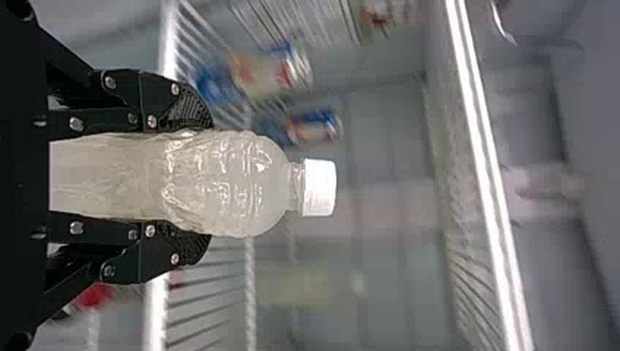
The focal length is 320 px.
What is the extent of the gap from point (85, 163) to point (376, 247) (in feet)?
1.639

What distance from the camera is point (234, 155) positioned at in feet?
0.500

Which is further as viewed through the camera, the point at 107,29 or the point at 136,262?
the point at 107,29

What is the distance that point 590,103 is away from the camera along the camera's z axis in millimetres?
425

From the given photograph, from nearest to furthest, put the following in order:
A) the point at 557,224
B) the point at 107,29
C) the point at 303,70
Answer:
the point at 303,70 < the point at 107,29 < the point at 557,224

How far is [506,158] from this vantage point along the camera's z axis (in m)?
0.523

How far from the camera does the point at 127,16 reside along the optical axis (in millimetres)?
396

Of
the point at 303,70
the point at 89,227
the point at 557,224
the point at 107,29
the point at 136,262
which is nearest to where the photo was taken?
the point at 89,227

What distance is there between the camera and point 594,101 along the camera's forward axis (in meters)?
0.416

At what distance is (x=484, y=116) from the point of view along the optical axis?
23.0cm

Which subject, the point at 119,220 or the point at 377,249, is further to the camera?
the point at 377,249

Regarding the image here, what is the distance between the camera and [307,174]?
164 millimetres

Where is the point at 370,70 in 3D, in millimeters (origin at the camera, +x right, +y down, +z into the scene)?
(98, -182, 558)

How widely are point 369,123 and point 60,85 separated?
0.545 metres

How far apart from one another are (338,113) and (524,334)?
0.497 m

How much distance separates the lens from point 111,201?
13.9cm

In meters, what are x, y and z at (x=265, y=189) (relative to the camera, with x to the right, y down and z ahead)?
(-0.024, 0.007, 0.156)

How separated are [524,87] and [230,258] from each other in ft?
1.771

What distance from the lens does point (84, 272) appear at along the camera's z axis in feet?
0.365

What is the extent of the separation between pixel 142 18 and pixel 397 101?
43.0 centimetres

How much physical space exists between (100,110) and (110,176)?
3.7 centimetres

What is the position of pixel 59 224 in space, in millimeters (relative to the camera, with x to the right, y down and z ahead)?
(-78, 15, 96)
